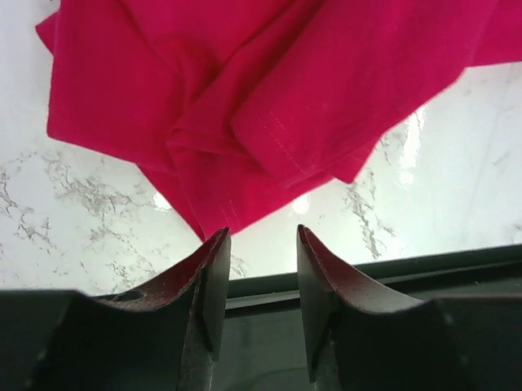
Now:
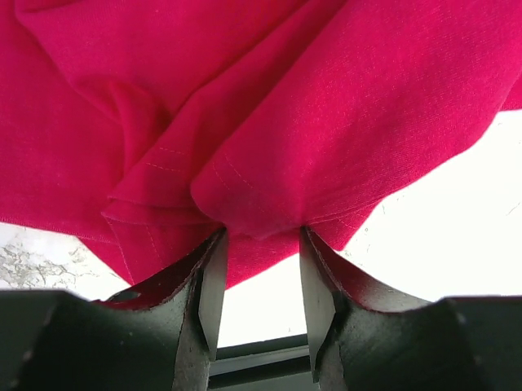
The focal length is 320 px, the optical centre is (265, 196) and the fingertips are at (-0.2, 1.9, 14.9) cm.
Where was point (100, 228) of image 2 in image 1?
[162, 159]
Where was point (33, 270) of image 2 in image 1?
[107, 199]
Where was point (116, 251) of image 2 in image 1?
[174, 180]
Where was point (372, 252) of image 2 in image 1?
[376, 182]
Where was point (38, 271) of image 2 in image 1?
[110, 200]
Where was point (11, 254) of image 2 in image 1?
[92, 185]
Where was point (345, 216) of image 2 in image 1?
[354, 151]
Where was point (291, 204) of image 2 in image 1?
[311, 146]
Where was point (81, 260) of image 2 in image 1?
[142, 192]
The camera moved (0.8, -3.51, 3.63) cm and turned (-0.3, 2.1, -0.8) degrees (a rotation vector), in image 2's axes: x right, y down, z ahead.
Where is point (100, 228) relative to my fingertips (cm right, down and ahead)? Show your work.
In image 1: (162, 159)
Lens distortion: small
Corrected for the turn = (162, 159) rotated by (0.3, -2.1, 0.8) degrees = (149, 155)
Disparity in y = 155 - 228 = -73 px
Pixels from centre = 155 - 196 = -41 px
Depth = (focal length * move down - pixels from centre * move ahead) / disparity = (320 * (-3.51) - (-41) * 3.63) / (-73) = (-1123.2 - (-148.83)) / (-73) = -974.37 / (-73) = 13.3 cm
Right of the camera = (x - centre x) * depth / focal length = (100 - 265) * 13.3 / 320 = -6.9 cm
Down from the camera = (y - centre y) * depth / focal length = (228 - 196) * 13.3 / 320 = 1.3 cm
Offset = (right, down, depth) - fingertips = (-6.9, 1.3, 13.3) - (-0.2, 1.9, 14.9) = (-6.7, -0.6, -1.6) cm
If I closed now, would that point be between the fingertips? no
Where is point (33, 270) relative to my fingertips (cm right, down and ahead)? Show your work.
In image 1: (107, 199)
Lens distortion: small
Corrected for the turn = (107, 199) rotated by (0.3, -2.1, 0.8) degrees = (92, 195)
Disparity in y = 195 - 270 = -75 px
Pixels from centre = 195 - 196 = -1 px
Depth = (focal length * move down - pixels from centre * move ahead) / disparity = (320 * (-3.51) - (-1) * 3.63) / (-75) = (-1123.2 - (-3.63)) / (-75) = -1119.57 / (-75) = 14.9 cm
Right of the camera = (x - centre x) * depth / focal length = (33 - 265) * 14.9 / 320 = -10.8 cm
Down from the camera = (y - centre y) * depth / focal length = (270 - 196) * 14.9 / 320 = 3.4 cm
Offset = (right, down, depth) - fingertips = (-10.8, 3.4, 14.9) - (-0.2, 1.9, 14.9) = (-10.6, 1.5, 0.0) cm
If I closed now, would that point be between the fingertips? no
